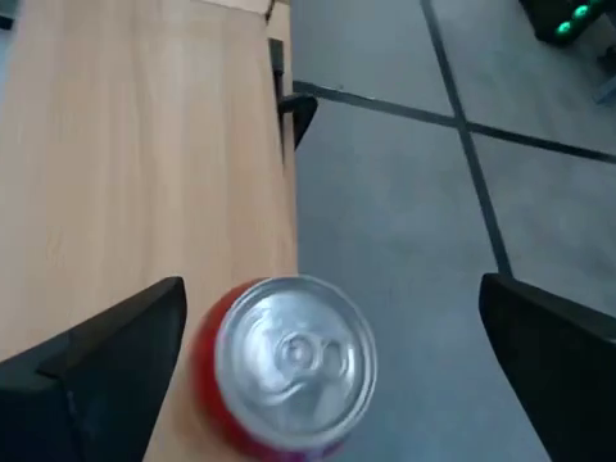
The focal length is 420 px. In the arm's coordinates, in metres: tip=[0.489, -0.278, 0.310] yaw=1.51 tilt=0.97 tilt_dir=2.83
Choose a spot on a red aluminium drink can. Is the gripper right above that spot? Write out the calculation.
Red aluminium drink can: at (285, 365)
Spot straight below the gripper: (255, 368)
Offset right in the image ≈ 0.012 m
Offset up in the image ≈ 0.002 m
Image right, in the arm's axes = (cos(yaw), sin(yaw)) = (cos(1.51), sin(1.51)) = (0.061, 0.998)
Image up, in the arm's axes = (-sin(yaw), cos(yaw)) = (-0.998, 0.061)
Move = offset right · image right + offset up · image up = 0.012 · (0.061, 0.998) + 0.002 · (-0.998, 0.061) = (-0.001, 0.012) m
Goal = tip + move = (0.489, -0.278) + (-0.001, 0.012) = (0.488, -0.266) m
Length of the move = √((-0.001)² + 0.012²) = 0.012 m
Lined up (within 0.02 m)? 0.012 < 0.02, so yes
